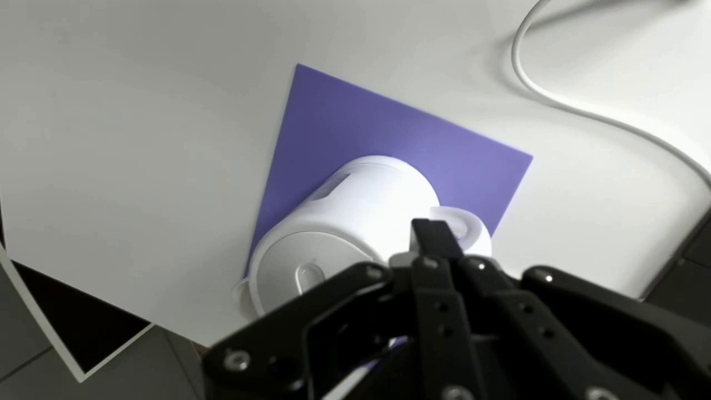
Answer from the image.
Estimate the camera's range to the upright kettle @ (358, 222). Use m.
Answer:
approx. 0.287 meters
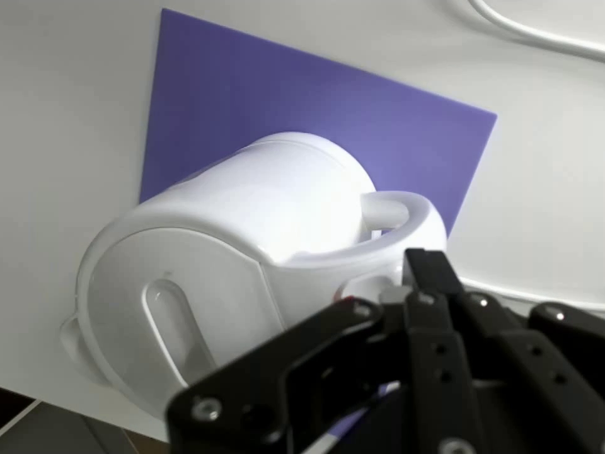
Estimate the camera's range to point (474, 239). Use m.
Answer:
approx. 0.349 meters
